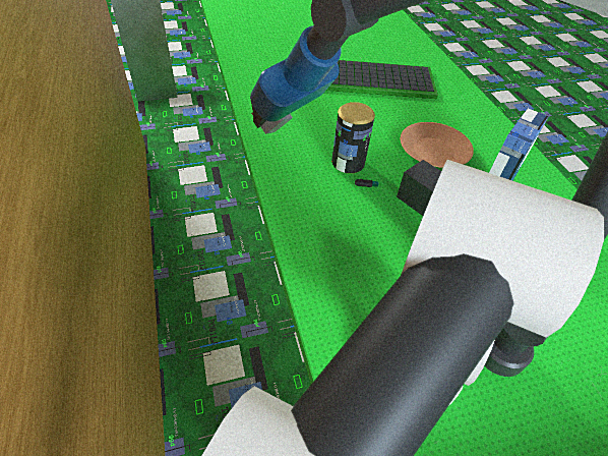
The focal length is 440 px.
(1) Under 80 centimeters from the camera, the box at (518, 145)? Write 1 for yes and 0 for no.
Solution: 1
(2) Under 42 centimeters from the camera, the keyboard at (384, 79)? Write 1 for yes and 0 for no.
Solution: 0
(3) Under 19 centimeters from the camera, the spot at (342, 30)? Write 1 for yes and 0 for no.
Solution: 0
(4) Under 36 centimeters from the camera, the can at (352, 136)? Write 1 for yes and 0 for no.
Solution: 0
(5) Under 200 centimeters from the camera, the spot at (349, 89)? Write 1 for yes and 0 for no.
Solution: 1
(6) Under 200 centimeters from the camera, the plate at (436, 144)? Write 1 for yes and 0 for no.
Solution: 1
(7) how far away is the spot at (362, 90) from the camera in this shot
Answer in cm. Digits only.
Solution: 102.9
(8) Is the spot at (468, 391) more distant from the camera than 25 centimeters? Write 1 for yes and 0 for no.
Solution: 1
